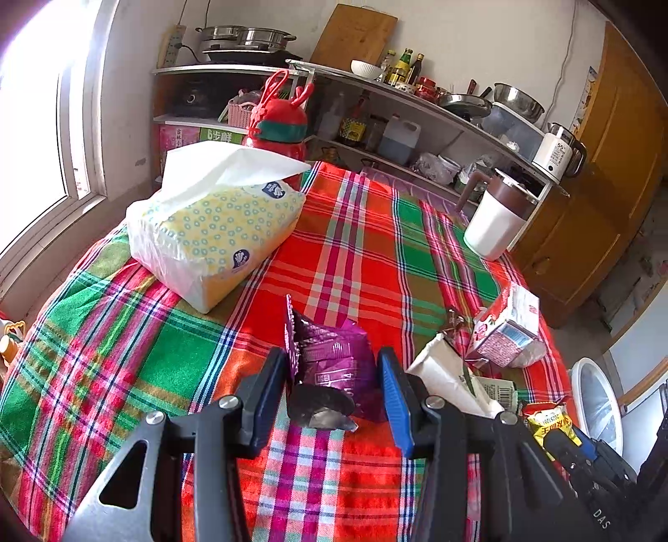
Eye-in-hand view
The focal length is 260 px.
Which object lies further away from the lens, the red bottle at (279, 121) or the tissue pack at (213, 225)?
the red bottle
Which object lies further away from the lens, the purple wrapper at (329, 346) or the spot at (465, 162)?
the spot at (465, 162)
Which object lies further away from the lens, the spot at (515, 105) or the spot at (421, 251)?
the spot at (515, 105)
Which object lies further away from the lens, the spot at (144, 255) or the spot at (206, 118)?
the spot at (206, 118)
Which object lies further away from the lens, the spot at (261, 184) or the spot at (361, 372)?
the spot at (261, 184)
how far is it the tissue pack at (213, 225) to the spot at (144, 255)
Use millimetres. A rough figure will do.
~65 millimeters
